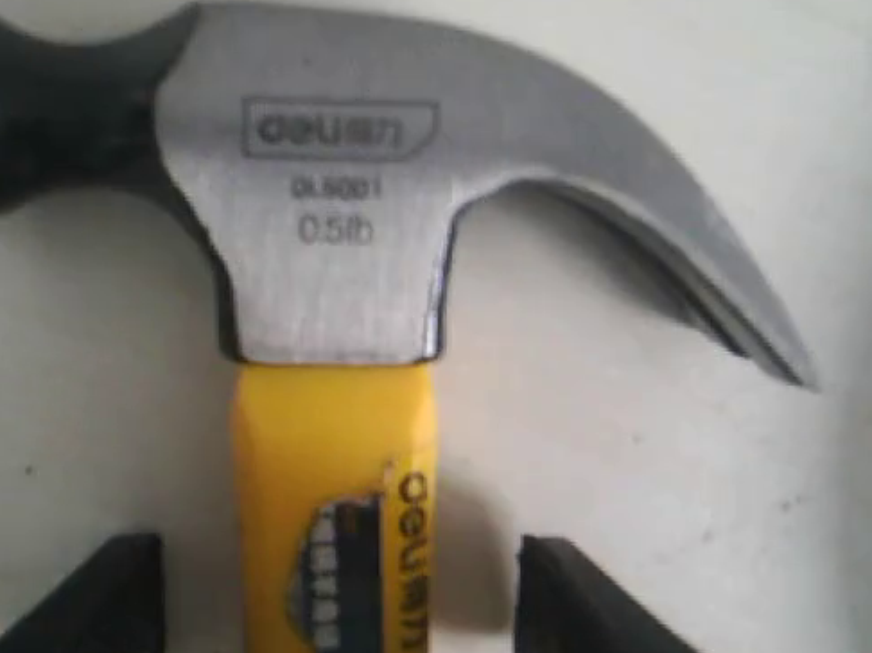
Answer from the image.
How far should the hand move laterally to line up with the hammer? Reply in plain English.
For the fingers to line up with the hammer, the hand should shift 0.4 cm to the left.
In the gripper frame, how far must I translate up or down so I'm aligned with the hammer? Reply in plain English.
The up/down offset of the hammer from the tool axis, in the gripper's frame, is 6.1 cm up.
